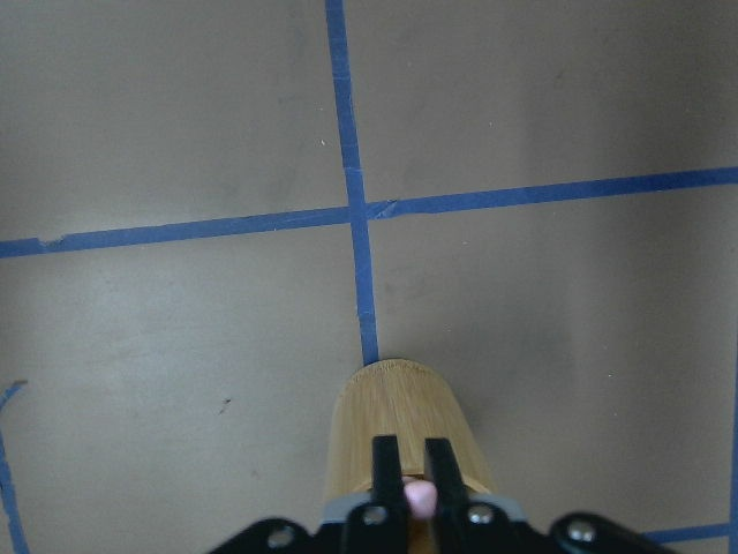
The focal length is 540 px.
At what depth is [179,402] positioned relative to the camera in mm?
339

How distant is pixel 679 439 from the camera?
0.351 m

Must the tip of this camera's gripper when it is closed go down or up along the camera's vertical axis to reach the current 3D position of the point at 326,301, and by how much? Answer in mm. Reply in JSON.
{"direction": "up", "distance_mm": 42}

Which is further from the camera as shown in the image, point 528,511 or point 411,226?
point 528,511

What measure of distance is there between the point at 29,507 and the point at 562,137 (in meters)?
0.411

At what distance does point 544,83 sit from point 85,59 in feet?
0.852

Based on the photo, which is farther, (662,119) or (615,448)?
(615,448)

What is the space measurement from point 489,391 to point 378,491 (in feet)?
0.749

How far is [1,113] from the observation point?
0.304m

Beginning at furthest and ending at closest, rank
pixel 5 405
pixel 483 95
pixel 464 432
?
pixel 5 405 > pixel 483 95 > pixel 464 432

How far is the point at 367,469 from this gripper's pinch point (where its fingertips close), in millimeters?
66

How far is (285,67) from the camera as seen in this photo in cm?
30.2

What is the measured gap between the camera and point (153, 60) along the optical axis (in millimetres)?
300

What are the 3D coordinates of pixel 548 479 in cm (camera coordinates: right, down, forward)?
(11.7, 13.4, 35.4)

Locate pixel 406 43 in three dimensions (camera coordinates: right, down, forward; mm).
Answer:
(20, -131, 301)

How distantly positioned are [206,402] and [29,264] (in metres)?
0.134

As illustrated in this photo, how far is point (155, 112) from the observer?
0.306 metres

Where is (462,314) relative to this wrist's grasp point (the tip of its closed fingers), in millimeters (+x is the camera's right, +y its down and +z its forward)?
(45, -34, 172)

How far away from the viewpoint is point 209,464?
347mm

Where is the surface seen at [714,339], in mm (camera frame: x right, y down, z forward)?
(217, 40, 338)

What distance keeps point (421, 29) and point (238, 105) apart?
0.112 meters

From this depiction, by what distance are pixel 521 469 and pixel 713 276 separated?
17.1 cm

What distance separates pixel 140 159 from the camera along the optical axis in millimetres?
310

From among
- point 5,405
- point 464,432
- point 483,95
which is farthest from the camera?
point 5,405

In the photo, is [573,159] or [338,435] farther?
[573,159]

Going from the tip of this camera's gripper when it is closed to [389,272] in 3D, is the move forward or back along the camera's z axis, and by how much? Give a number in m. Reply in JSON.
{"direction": "forward", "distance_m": 0.166}

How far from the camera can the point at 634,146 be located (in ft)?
1.032
